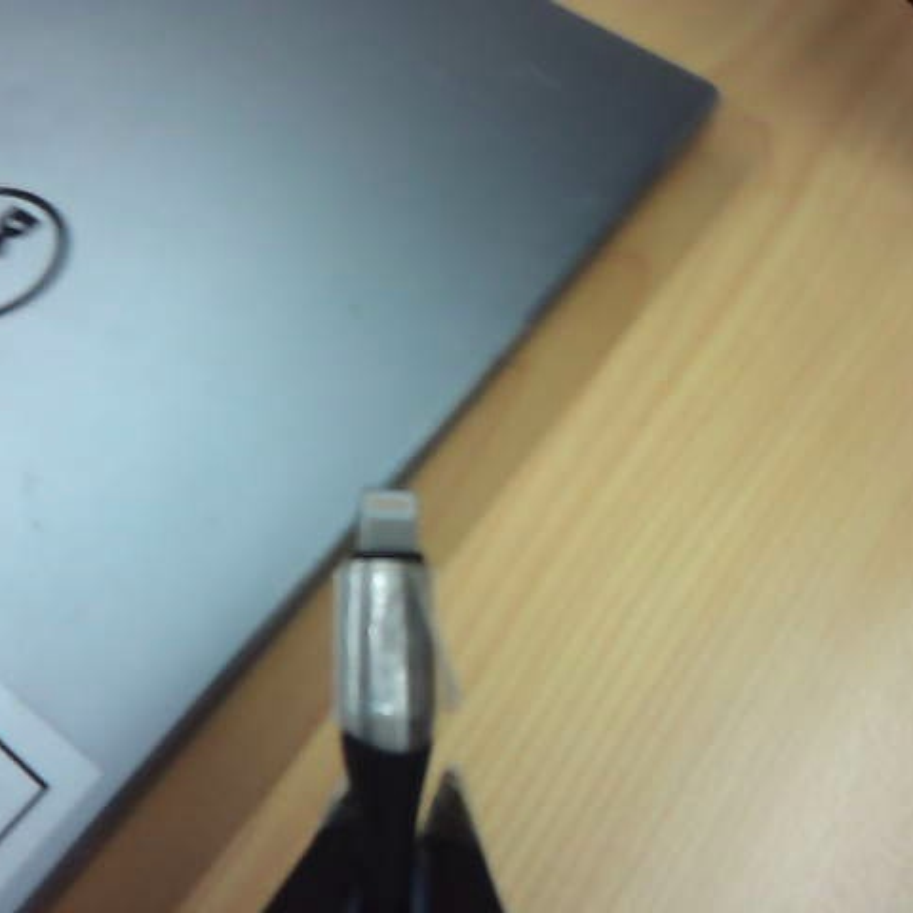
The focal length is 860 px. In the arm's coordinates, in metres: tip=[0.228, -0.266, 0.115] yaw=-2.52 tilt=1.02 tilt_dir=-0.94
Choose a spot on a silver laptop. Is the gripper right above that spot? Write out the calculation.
Silver laptop: at (200, 255)
Going straight down, the gripper lands at: (401, 804)
Offset right in the image ≈ -0.062 m
Offset up in the image ≈ 0.129 m
Image right, in the arm's axes = (cos(yaw), sin(yaw)) = (cos(-2.52), sin(-2.52)) = (-0.813, -0.582)
Image up, in the arm's axes = (-sin(yaw), cos(yaw)) = (0.582, -0.813)
Move = offset right × image right + offset up × image up = -0.062 × (-0.813, -0.582) + 0.129 × (0.582, -0.813) = (0.125, -0.069) m
Target = tip + move = (0.228, -0.266) + (0.125, -0.069) = (0.353, -0.335) m
Distance to move = √(0.125² + (-0.069)²) = 0.143 m
Lined up (within 0.02 m)? 0.143 ≥ 0.02, so no
